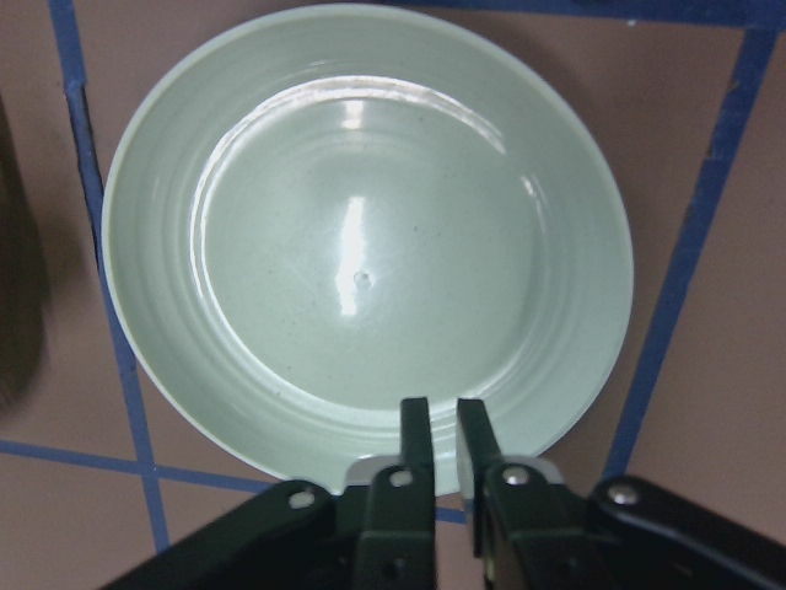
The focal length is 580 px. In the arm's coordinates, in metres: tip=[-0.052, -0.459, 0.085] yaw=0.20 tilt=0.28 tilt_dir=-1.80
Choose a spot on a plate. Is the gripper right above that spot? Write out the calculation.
Plate: pixel (356, 284)
Spot straight below the gripper: (459, 299)
Error right in the picture ~ -0.042 m
Error up in the picture ~ 0.004 m
Picture right, in the arm's axes = (cos(yaw), sin(yaw)) = (cos(0.20), sin(0.20)) = (0.980, 0.199)
Picture up, in the arm's axes = (-sin(yaw), cos(yaw)) = (-0.199, 0.980)
Move = error right * picture right + error up * picture up = -0.042 * (0.980, 0.199) + 0.004 * (-0.199, 0.980) = (-0.042, -0.004) m
Goal = tip + move = (-0.052, -0.459) + (-0.042, -0.004) = (-0.094, -0.463) m
Distance to move = sqrt((-0.042)**2 + (-0.004)**2) = 0.042 m
Lined up (within 0.02 m)? 0.042 >= 0.02, so no
